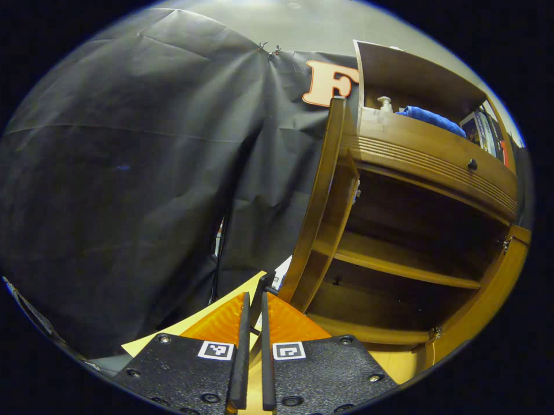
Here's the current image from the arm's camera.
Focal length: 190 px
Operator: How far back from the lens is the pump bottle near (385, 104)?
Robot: 47.5 cm.
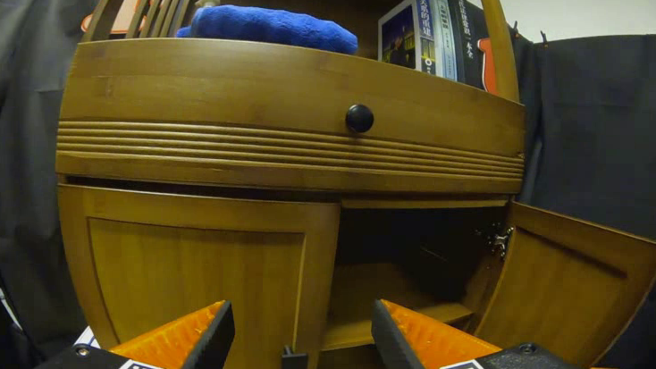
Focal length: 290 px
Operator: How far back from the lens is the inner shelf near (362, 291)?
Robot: 46.9 cm.
